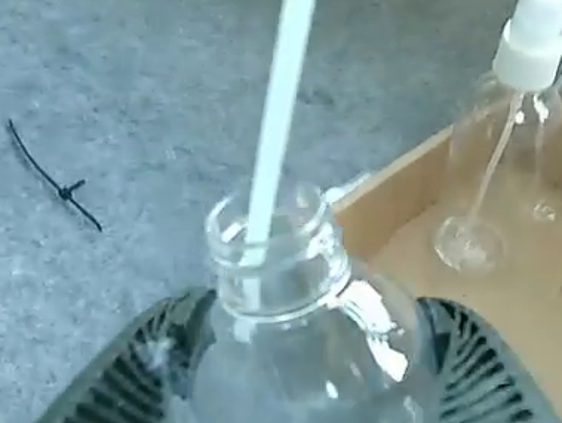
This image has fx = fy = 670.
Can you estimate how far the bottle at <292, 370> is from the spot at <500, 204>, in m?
0.218
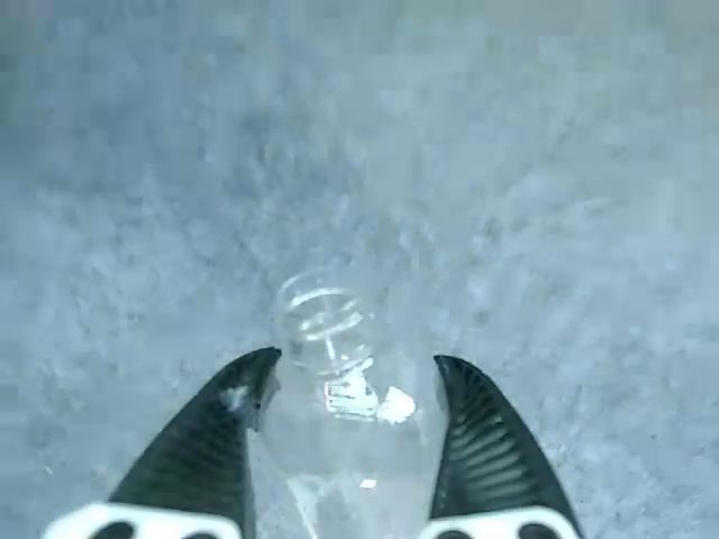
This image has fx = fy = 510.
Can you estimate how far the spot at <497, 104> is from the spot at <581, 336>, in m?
0.102
